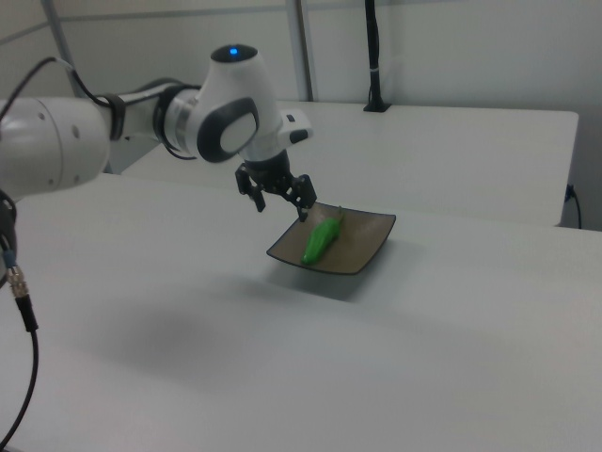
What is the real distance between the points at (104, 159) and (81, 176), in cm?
3.7
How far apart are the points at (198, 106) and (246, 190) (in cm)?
28.5
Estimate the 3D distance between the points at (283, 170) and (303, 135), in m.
0.074
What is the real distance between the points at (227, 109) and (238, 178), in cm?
24.7
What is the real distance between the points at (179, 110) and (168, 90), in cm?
4.9
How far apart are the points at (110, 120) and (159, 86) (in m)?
0.104
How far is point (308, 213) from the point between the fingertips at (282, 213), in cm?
5.8
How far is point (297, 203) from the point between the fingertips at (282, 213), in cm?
7.3
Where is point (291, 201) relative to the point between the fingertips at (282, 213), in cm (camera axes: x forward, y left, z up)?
-6.9, -1.7, 2.0
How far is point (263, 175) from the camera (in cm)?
96.0
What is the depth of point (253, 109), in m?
0.837
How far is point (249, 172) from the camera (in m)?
0.975
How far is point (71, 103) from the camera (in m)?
0.653
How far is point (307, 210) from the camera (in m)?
1.038
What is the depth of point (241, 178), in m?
1.035
